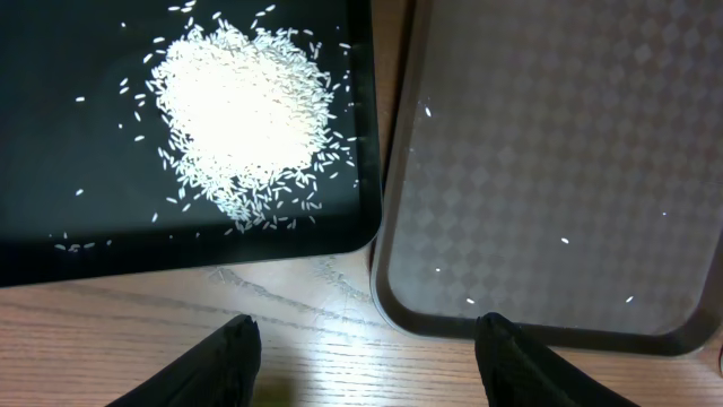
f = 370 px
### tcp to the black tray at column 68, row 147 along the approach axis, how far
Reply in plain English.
Depth-wise, along the approach, the black tray at column 68, row 147 lies in front of the fingers by 155mm.

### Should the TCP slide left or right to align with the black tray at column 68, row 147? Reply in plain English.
To grasp the black tray at column 68, row 147, the jaws have to slide left.

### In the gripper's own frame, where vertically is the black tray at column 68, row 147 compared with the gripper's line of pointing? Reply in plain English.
In the tool frame, the up-or-down offset from the tool line to the black tray at column 68, row 147 is 2mm up.

